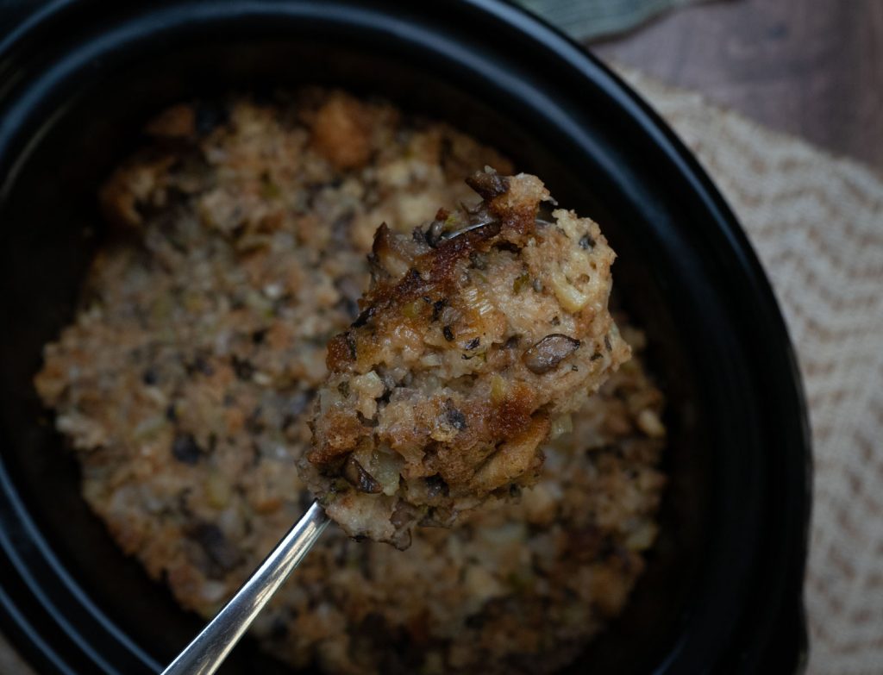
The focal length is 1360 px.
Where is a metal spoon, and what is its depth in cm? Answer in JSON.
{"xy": [249, 599], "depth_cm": 34.9}
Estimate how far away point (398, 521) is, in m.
0.350
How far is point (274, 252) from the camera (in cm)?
45.6
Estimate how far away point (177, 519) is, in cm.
44.5
